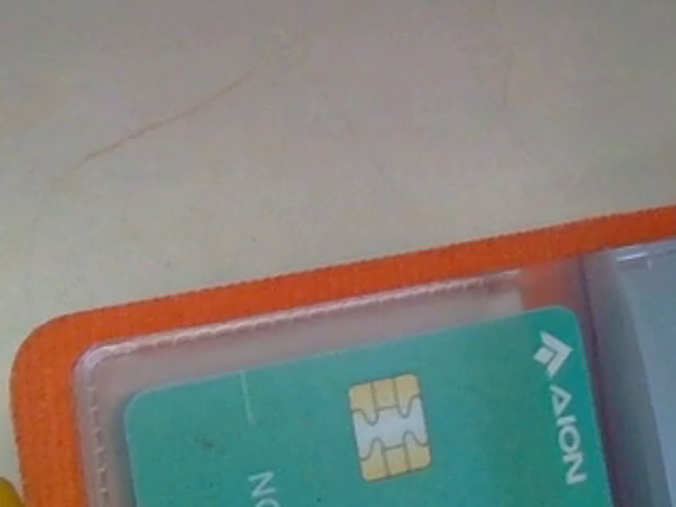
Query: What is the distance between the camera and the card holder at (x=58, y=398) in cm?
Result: Looks like 10.4 cm.
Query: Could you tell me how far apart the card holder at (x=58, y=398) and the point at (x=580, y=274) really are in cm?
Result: roughly 6.7 cm
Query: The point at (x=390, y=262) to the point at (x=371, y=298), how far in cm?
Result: Approximately 0.6 cm.
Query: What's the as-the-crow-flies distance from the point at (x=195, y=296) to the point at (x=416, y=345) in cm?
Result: The distance is about 2.9 cm.
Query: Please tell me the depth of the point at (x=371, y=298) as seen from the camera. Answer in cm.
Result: That's 10.9 cm.
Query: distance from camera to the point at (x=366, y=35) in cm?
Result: Its depth is about 11.8 cm.
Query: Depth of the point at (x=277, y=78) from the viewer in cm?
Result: The point at (x=277, y=78) sits about 11.8 cm away.
